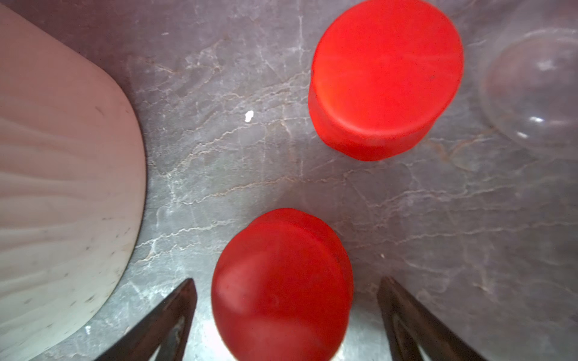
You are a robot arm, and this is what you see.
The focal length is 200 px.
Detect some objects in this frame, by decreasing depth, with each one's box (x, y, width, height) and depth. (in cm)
red cylinder: [309, 0, 155, 161], 8.9 cm
red cylinder: [211, 208, 142, 153], 8.6 cm

